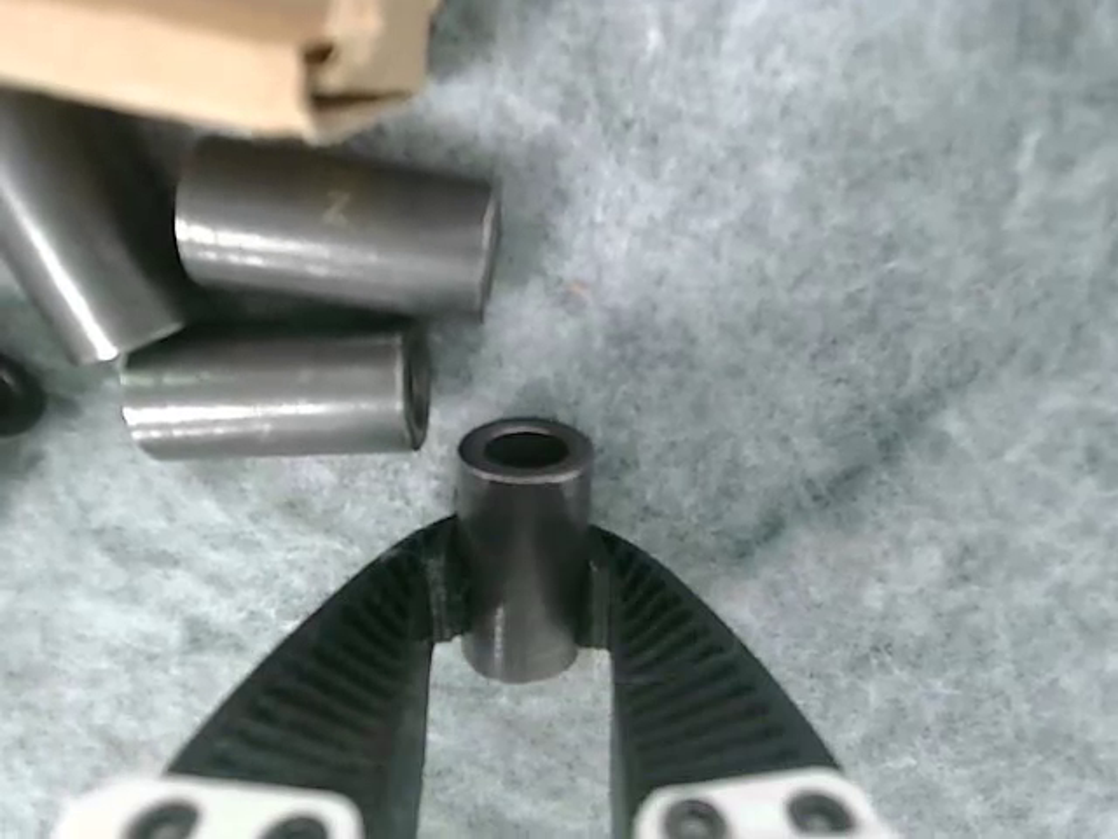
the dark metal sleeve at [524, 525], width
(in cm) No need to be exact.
Roughly 2 cm

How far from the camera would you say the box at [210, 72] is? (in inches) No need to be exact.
Roughly 2 in

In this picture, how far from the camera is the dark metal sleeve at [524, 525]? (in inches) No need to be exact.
Roughly 4 in

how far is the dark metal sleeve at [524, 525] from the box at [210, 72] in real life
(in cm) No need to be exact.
Roughly 6 cm

